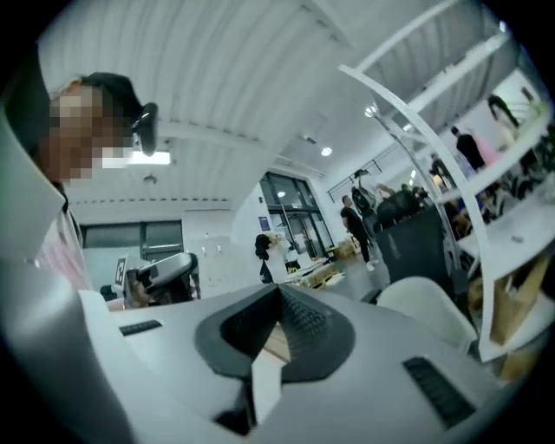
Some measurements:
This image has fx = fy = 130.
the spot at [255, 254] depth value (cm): 311
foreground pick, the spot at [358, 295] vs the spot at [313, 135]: spot at [358, 295]
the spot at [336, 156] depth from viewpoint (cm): 650
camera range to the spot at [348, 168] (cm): 604
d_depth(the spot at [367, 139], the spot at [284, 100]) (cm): 369
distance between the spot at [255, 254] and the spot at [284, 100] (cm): 306
